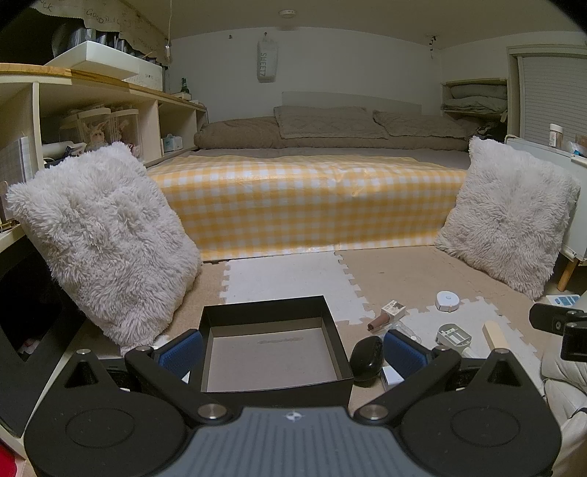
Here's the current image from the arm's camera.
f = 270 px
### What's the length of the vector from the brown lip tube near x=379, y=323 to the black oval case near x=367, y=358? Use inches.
Somewhere around 4.4 inches.

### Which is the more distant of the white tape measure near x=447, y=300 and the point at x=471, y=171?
the point at x=471, y=171

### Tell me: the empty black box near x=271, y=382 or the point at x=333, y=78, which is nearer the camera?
That's the empty black box near x=271, y=382.

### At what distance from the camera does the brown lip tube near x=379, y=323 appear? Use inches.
Somewhere near 17.8 inches.

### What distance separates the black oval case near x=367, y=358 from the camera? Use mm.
About 355 millimetres.

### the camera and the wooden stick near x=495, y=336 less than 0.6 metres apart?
Yes.

